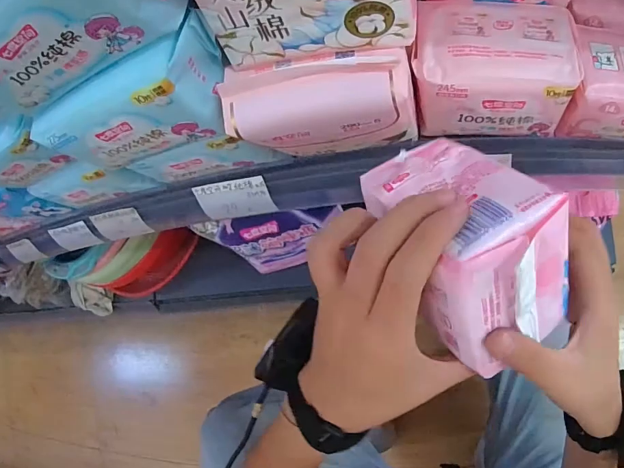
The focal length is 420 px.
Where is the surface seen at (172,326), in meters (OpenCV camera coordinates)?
(-0.351, 0.207, 0.974)

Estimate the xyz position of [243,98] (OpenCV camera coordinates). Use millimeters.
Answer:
(-39, -72, 214)

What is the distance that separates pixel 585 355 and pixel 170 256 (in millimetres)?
705

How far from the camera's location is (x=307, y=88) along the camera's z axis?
0.206 meters

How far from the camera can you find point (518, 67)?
0.688ft

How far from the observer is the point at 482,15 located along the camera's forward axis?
0.728ft

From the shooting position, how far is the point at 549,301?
0.603 feet

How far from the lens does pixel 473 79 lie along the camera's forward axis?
0.221m

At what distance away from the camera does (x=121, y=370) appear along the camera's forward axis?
1.016 meters

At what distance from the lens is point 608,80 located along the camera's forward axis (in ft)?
0.644

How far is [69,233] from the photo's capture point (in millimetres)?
420

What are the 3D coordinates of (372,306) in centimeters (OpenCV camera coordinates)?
(2.6, 3.2, 18.1)

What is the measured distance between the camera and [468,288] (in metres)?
0.162
